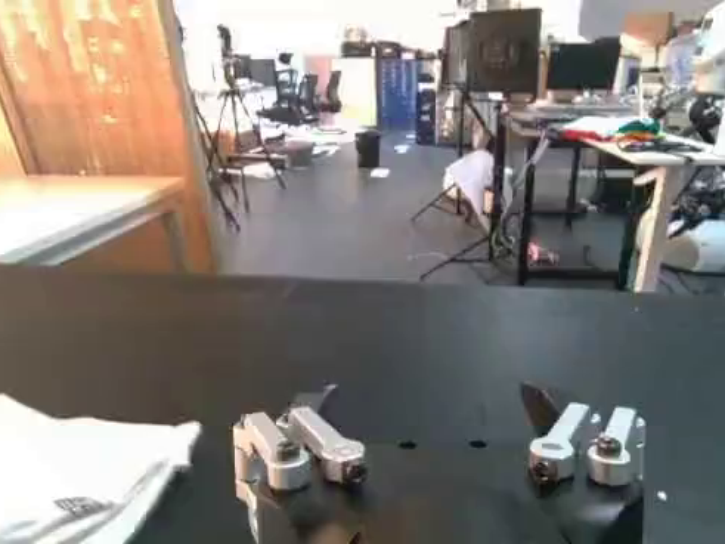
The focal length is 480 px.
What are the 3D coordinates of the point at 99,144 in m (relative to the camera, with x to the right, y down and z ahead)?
(-0.797, -0.389, 1.545)

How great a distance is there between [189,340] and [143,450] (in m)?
0.175

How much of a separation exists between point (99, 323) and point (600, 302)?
0.585m

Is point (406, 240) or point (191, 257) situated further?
point (406, 240)

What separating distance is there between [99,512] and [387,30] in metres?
5.900

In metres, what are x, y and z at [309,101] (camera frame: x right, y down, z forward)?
(-0.604, -1.983, 5.704)

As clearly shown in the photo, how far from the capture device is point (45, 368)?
49.5cm

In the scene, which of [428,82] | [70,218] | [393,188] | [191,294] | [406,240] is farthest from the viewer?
[428,82]

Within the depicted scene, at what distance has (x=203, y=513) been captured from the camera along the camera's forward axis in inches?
12.58

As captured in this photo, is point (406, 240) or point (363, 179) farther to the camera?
point (363, 179)

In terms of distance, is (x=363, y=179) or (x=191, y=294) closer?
(x=191, y=294)

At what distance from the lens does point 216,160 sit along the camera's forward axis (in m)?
4.434

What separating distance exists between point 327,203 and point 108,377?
3665 millimetres

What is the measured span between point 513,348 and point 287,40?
225.66 inches

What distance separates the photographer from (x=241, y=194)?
4440mm

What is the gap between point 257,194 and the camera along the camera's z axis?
4.393 meters

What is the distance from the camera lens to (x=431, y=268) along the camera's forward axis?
2.726m

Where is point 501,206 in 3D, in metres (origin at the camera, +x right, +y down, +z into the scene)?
(0.757, -0.357, 2.560)

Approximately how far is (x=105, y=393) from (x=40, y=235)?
1.918 feet

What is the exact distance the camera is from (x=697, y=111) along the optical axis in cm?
216.6

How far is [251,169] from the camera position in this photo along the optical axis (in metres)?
5.241

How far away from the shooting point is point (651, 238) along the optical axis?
1.535 m

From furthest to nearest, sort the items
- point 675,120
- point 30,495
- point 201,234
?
1. point 675,120
2. point 201,234
3. point 30,495
